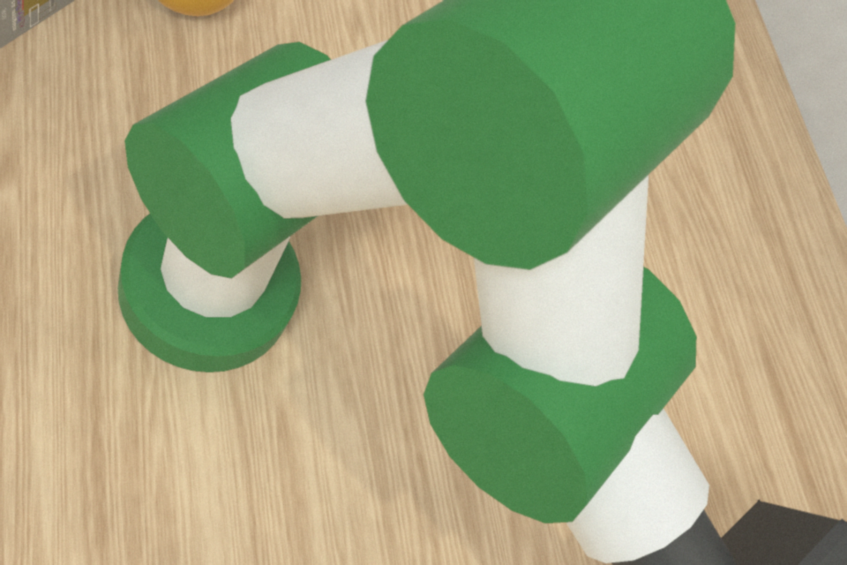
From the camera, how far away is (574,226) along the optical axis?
24.2 cm

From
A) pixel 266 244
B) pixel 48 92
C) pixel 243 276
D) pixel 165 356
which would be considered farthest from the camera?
pixel 48 92

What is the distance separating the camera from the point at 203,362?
0.507m

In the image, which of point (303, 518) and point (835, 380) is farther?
point (835, 380)

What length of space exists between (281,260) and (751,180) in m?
0.439

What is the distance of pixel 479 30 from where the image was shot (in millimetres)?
226

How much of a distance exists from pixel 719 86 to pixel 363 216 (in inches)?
14.18

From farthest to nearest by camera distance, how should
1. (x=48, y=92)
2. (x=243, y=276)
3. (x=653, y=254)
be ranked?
(x=653, y=254) → (x=48, y=92) → (x=243, y=276)

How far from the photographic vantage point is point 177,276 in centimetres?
48.1

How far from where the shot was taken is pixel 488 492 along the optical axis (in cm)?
37.7

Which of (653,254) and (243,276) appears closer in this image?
(243,276)

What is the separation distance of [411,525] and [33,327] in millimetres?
244

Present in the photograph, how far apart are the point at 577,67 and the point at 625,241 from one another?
7.9 centimetres

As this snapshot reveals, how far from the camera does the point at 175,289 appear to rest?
1.618 ft

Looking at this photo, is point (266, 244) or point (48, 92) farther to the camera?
point (48, 92)

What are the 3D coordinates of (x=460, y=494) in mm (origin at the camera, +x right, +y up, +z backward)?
(23, -130, -550)

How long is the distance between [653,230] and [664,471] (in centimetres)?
37.6

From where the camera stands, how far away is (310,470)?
523mm

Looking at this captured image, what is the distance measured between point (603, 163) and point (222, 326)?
31.9cm

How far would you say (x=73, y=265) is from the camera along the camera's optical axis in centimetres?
52.5

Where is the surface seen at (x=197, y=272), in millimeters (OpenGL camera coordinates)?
(-117, 5, -462)

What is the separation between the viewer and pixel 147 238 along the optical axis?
51.1 cm

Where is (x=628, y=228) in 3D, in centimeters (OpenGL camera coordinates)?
(6.6, 1.7, -28.7)
